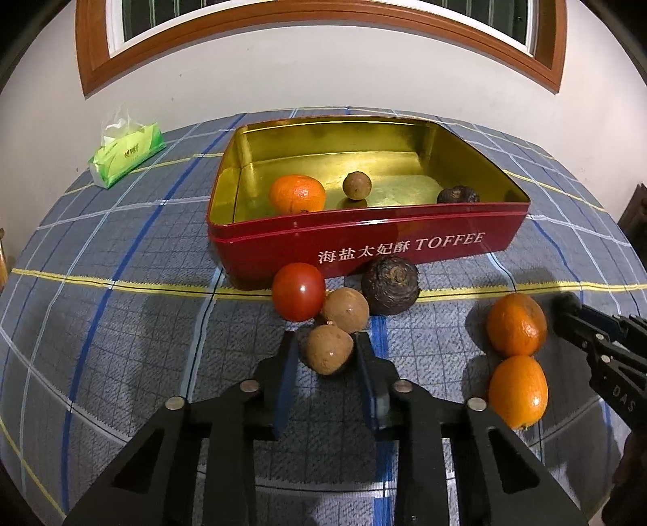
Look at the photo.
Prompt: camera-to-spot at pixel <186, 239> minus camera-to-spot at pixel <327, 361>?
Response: ~8 cm

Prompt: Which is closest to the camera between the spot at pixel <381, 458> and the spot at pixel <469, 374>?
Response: The spot at pixel <381, 458>

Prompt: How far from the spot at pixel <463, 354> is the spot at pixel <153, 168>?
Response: ~43 cm

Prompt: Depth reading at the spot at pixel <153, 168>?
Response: ~29 cm

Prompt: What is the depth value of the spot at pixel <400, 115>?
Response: ~41 cm

